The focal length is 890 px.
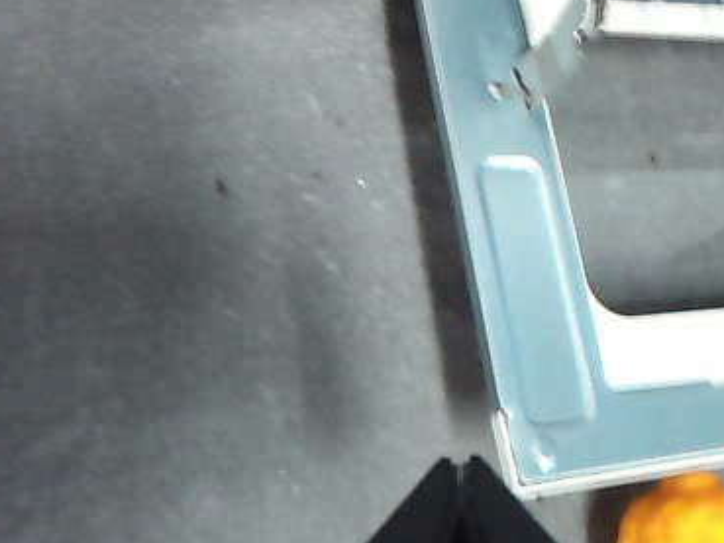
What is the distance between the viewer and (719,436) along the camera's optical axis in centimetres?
22.1

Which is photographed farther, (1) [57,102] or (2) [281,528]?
(1) [57,102]

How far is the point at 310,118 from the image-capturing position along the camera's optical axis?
0.898 feet

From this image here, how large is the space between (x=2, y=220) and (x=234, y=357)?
0.068 meters

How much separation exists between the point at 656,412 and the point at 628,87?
0.457 ft

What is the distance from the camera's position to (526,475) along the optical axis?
0.204m

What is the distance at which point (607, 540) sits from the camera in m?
0.253

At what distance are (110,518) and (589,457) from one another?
11.6 cm

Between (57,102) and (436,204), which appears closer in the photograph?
(57,102)

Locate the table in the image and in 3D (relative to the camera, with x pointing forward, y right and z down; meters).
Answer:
[116, 289], at (0.242, -0.063, 0.005)

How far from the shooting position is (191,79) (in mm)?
268

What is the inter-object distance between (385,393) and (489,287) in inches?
2.03

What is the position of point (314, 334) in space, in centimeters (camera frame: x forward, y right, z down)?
(25.2, -1.3, 1.8)

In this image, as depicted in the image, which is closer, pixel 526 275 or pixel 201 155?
pixel 526 275

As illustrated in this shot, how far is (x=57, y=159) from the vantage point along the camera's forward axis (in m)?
0.250

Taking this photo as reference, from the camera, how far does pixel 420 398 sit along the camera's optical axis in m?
0.253

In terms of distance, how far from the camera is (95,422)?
0.755 ft

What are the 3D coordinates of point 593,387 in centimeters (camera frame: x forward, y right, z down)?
(21.6, 5.7, 2.9)
